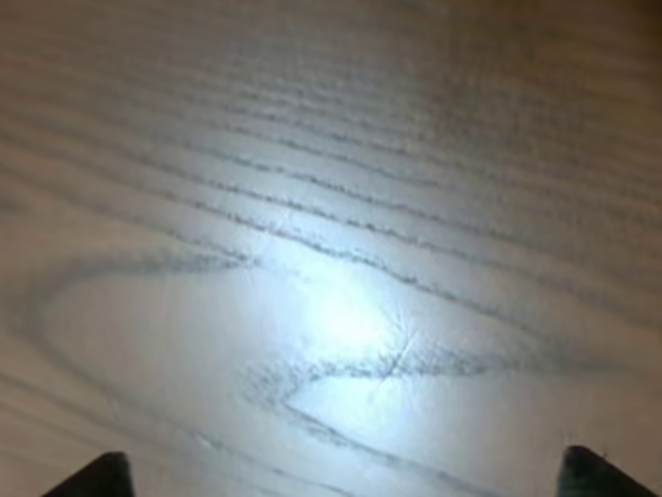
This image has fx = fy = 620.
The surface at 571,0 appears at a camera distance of 14.5cm.
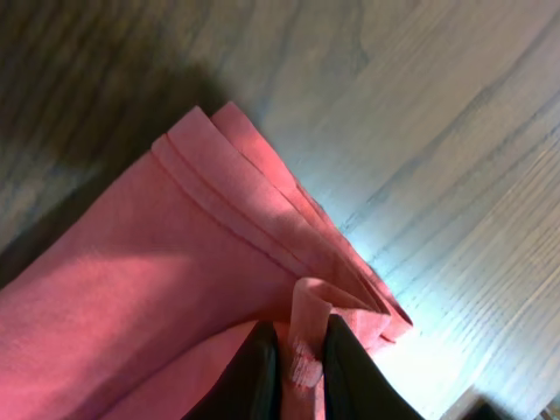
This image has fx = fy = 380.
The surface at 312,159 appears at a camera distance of 14.1cm.
